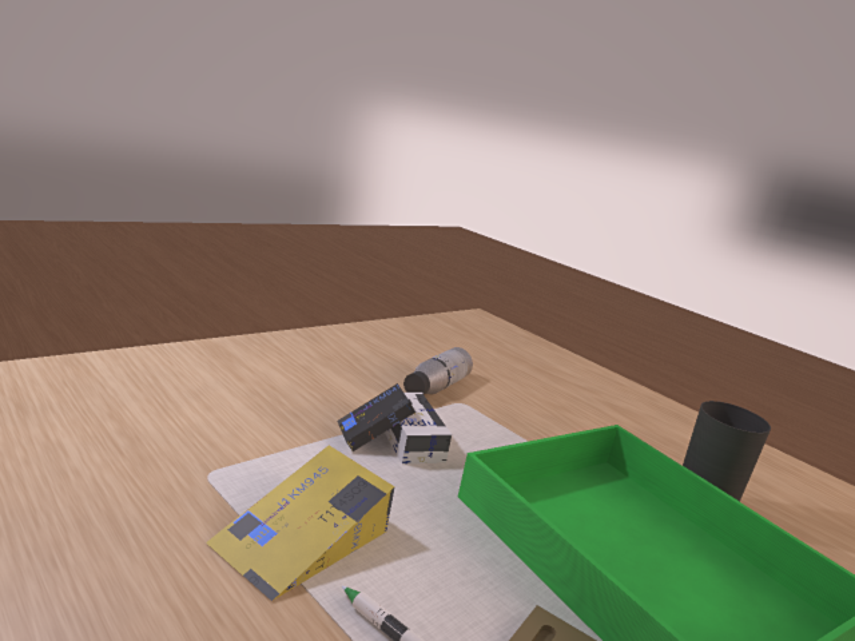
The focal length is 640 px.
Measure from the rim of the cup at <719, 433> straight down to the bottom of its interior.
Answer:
approximately 10.1 centimetres
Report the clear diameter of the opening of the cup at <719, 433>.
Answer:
approximately 6.4 centimetres
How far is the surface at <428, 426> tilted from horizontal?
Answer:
approximately 0 degrees
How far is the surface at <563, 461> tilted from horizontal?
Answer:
approximately 90 degrees
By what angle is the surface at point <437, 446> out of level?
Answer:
approximately 90 degrees
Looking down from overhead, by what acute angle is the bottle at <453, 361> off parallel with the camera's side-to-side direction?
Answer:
approximately 59 degrees
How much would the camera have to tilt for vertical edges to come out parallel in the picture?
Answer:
approximately 18 degrees
